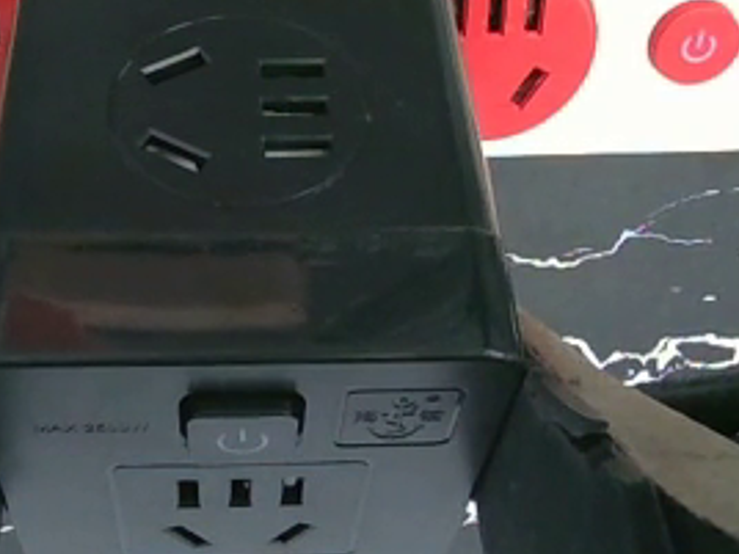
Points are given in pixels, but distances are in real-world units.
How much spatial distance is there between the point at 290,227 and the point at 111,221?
0.019 meters

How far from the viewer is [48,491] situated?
12.6cm

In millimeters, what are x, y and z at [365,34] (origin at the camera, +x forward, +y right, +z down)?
(135, -1, -31)

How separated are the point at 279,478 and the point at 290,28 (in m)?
0.055

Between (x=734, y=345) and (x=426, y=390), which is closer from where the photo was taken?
(x=426, y=390)

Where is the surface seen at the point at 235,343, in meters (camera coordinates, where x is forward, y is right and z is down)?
(0.109, -0.014, 0.007)

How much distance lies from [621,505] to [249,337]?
40 millimetres

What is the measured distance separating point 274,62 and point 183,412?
45 millimetres

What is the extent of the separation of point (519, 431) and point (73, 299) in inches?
1.97

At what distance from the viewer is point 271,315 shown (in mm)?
111

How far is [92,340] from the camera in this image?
10.8cm

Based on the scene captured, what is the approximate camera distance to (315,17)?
0.136 m

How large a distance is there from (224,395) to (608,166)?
14.7cm

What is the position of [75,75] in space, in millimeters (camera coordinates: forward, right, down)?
(126, -36, -24)

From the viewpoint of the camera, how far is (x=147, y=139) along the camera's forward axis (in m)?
0.122

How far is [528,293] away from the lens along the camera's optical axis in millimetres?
259

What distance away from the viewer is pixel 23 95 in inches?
4.87

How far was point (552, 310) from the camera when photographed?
0.263m

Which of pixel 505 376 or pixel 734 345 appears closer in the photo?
pixel 505 376

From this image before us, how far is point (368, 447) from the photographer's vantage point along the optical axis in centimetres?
12.3
